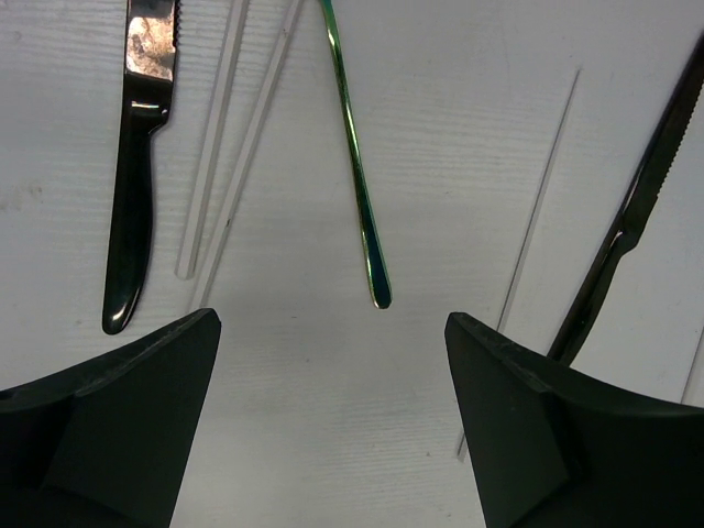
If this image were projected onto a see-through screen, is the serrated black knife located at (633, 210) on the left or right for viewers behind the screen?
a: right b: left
b
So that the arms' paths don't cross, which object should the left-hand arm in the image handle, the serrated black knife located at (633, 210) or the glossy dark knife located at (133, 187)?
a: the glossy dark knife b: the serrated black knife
a
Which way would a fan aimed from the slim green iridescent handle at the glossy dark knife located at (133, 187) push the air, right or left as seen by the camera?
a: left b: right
a
